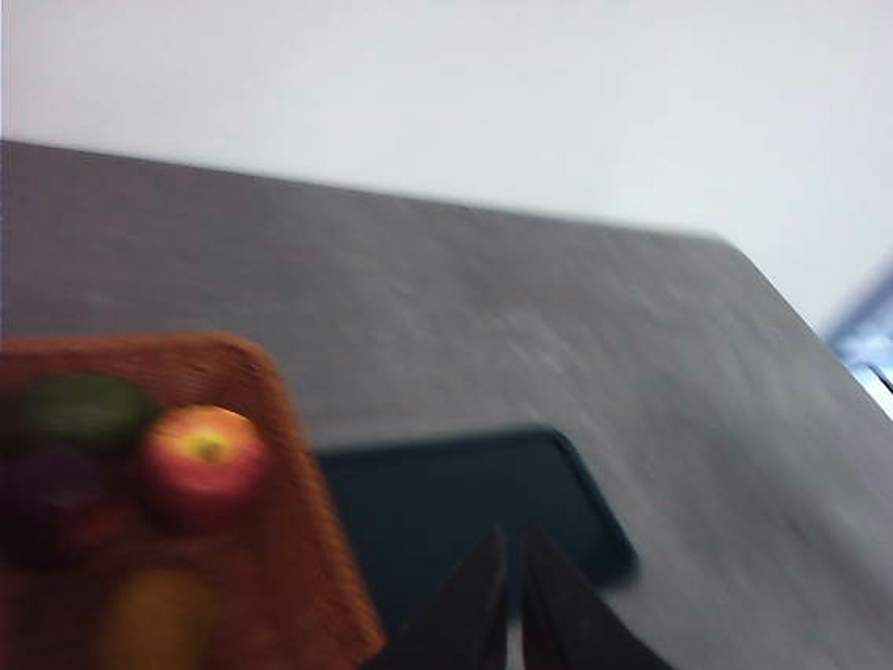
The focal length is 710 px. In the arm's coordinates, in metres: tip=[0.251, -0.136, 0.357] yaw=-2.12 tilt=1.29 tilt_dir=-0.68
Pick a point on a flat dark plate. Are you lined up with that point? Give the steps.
Flat dark plate: at (455, 511)
Where the gripper would land, going straight down: below the picture
Gap right in the picture ≈ 0.087 m
Gap up in the picture ≈ 0.298 m
Picture right, in the arm's axes = (cos(yaw), sin(yaw)) = (cos(-2.12), sin(-2.12)) = (-0.522, -0.853)
Picture up, in the arm's axes = (-sin(yaw), cos(yaw)) = (0.853, -0.522)
Move = gap right × picture right + gap up × picture up = 0.087 × (-0.522, -0.853) + 0.298 × (0.853, -0.522) = (0.209, -0.230) m
Goal = tip + move = (0.251, -0.136) + (0.209, -0.230) = (0.460, -0.366) m
Distance to move = √(0.209² + (-0.230)²) = 0.311 m
Lined up (within 0.02 m)? 0.311 ≥ 0.02, so no
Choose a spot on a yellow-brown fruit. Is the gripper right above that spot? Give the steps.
Yellow-brown fruit: at (150, 631)
Where the gripper would land, going straight down: below the picture
Gap right in the picture ≈ -0.079 m
Gap up in the picture ≈ 0.124 m
Picture right, in the arm's axes = (cos(yaw), sin(yaw)) = (cos(-2.12), sin(-2.12)) = (-0.522, -0.853)
Picture up, in the arm's axes = (-sin(yaw), cos(yaw)) = (0.853, -0.522)
Move = gap right × picture right + gap up × picture up = -0.079 × (-0.522, -0.853) + 0.124 × (0.853, -0.522) = (0.147, 0.003) m
Goal = tip + move = (0.251, -0.136) + (0.147, 0.003) = (0.398, -0.133) m
Distance to move = √(0.147² + 0.003²) = 0.147 m
Lined up (within 0.02 m)? 0.147 ≥ 0.02, so no
